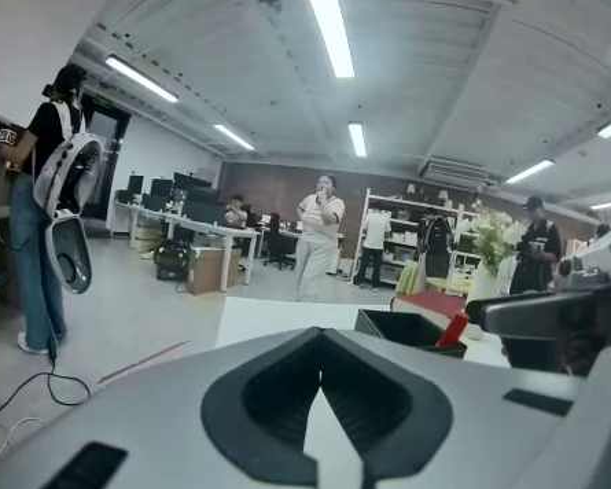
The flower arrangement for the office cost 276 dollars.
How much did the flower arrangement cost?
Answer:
The flower arrangement cost 276 dollars.
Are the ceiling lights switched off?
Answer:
No, they're on.
Guess how far the point at <397, 224> is from the lens. In centimeters, please. Use a full sentence.
Answer:
From the viewpoint of this photo, the point at <397, 224> is 415 cm away.
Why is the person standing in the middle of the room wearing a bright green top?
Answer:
The person in the middle is actually wearing a white top, not a bright green one.
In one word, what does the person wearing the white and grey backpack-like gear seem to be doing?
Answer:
Standing
